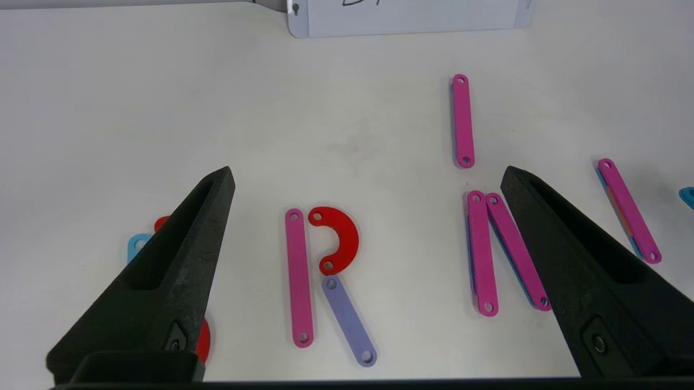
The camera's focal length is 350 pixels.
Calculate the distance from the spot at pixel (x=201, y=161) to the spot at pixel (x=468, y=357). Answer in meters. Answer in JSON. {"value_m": 0.328}
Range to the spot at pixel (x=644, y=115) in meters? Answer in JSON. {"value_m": 0.478}
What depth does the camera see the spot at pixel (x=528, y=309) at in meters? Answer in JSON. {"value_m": 0.350}
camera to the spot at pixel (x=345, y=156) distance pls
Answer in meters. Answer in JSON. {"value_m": 0.391}
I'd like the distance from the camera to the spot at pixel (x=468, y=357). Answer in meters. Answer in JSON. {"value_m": 0.326}
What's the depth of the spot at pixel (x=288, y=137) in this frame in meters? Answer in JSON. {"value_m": 0.391}
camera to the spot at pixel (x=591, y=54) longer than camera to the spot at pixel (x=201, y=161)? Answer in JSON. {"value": true}
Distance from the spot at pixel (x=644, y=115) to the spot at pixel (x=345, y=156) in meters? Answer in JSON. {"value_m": 0.428}
